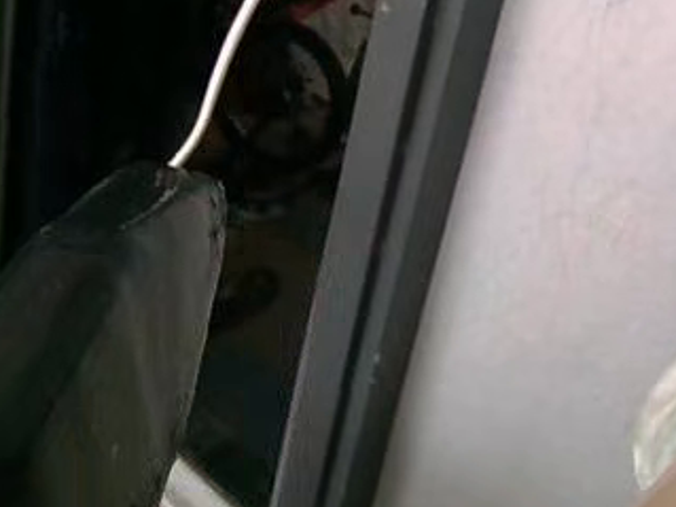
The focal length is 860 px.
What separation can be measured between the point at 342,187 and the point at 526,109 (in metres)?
0.168

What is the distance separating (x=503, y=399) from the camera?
74.1 centimetres

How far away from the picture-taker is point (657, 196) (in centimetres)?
59.5

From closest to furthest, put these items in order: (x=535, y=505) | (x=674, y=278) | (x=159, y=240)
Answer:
(x=159, y=240) → (x=674, y=278) → (x=535, y=505)

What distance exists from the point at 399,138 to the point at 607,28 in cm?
18.3

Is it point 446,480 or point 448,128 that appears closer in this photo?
point 448,128

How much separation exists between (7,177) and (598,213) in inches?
35.34

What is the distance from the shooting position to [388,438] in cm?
84.2

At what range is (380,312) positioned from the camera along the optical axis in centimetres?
75.4

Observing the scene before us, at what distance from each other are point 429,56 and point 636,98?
0.159 metres

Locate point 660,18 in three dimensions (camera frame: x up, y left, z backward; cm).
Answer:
(16.0, -22.0, -55.8)

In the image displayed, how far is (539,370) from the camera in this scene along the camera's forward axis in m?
0.707

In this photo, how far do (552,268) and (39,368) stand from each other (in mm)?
638

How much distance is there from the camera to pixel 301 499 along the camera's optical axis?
0.881 m

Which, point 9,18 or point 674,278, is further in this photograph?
point 9,18

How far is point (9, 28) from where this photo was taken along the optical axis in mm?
1133

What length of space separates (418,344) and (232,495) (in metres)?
0.495

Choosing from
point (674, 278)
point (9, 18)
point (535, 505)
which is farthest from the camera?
point (9, 18)

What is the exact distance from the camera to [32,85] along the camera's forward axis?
121.5 cm

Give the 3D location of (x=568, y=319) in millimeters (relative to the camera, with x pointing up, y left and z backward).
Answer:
(-51, -182, -675)

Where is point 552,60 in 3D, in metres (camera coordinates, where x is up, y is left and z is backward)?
(0.144, -0.161, -0.626)

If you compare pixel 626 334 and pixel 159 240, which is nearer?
pixel 159 240

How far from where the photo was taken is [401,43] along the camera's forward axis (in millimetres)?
645
